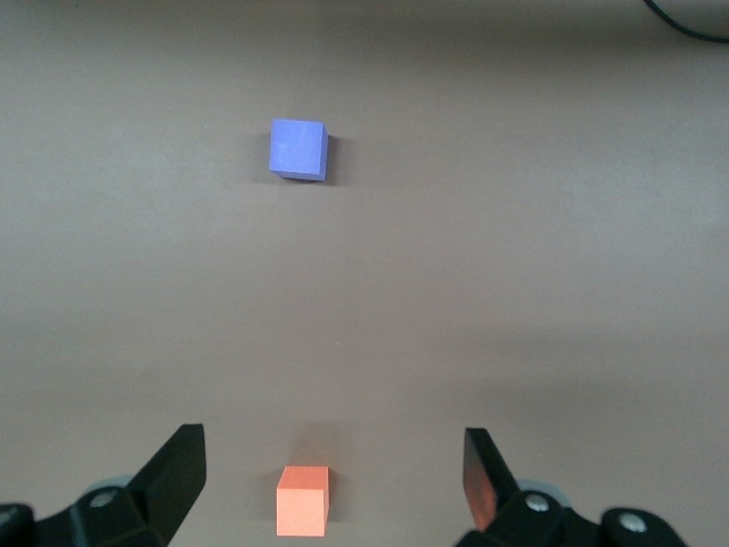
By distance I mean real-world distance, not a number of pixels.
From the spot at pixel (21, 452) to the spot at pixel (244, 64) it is 61.5 cm.
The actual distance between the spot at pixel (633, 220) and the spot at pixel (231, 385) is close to 58.2 cm.
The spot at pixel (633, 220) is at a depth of 57.8 cm.
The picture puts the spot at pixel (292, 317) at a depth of 59.2 cm.
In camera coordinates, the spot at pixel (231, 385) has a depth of 60.1 cm.
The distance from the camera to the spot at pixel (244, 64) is 56.4 cm.
